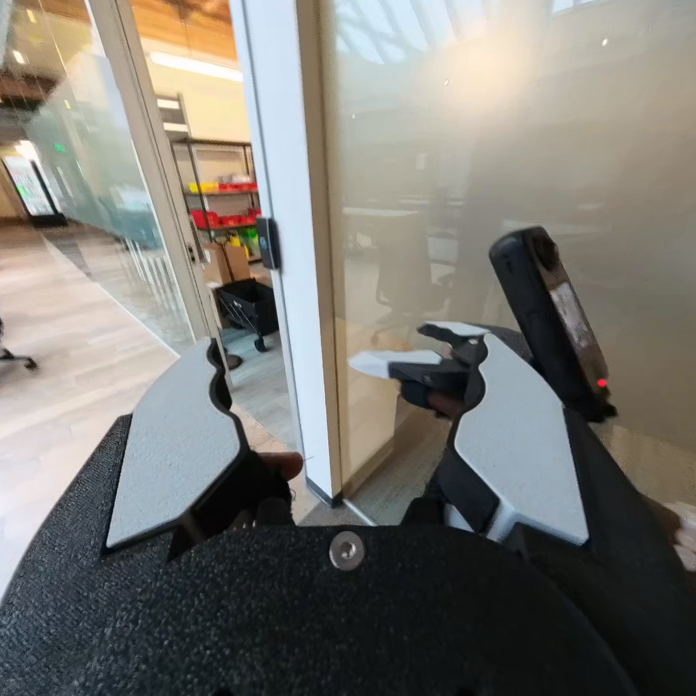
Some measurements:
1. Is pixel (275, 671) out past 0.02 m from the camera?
Yes
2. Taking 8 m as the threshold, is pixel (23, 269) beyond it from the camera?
No
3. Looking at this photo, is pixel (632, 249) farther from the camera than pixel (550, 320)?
Yes
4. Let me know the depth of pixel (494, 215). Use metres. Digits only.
0.512
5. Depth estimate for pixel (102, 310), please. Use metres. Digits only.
3.379
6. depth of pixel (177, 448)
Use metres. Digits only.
0.072
